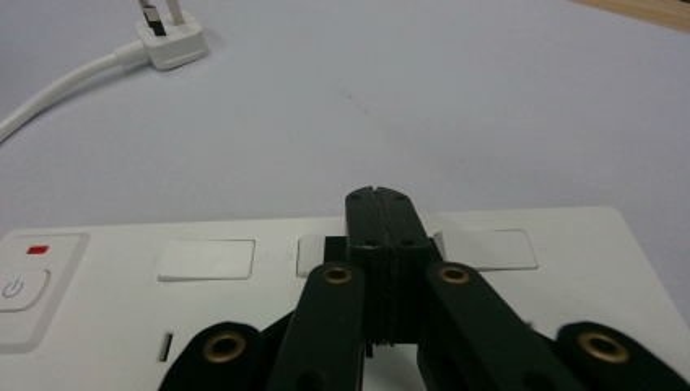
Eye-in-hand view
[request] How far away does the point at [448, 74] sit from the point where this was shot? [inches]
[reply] About 8.0 inches.
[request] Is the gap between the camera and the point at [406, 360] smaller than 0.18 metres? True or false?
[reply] True.
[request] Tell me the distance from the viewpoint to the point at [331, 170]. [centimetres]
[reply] About 16.5 centimetres.
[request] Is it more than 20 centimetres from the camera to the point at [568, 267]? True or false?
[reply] False.
